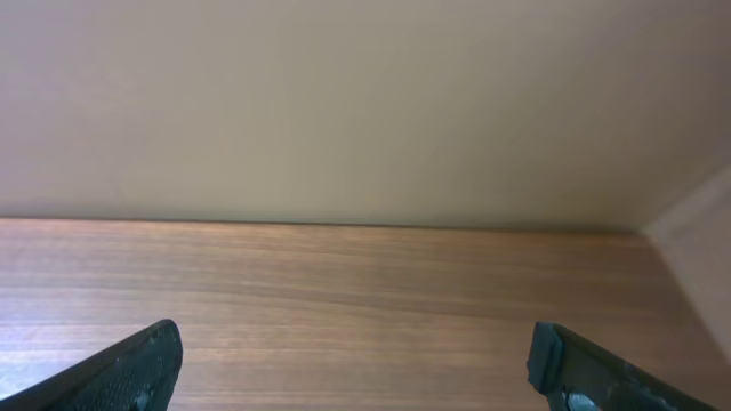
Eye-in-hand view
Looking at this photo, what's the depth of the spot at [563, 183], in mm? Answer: Somewhere near 495 millimetres.
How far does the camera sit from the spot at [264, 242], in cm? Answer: I'd say 49.0 centimetres.
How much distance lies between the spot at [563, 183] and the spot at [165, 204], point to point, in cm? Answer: Roughly 53.0 centimetres.
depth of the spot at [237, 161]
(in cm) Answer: 43.0 centimetres from the camera.
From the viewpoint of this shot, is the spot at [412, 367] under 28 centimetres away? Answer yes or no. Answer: no
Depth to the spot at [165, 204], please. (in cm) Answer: Roughly 48.3 centimetres.
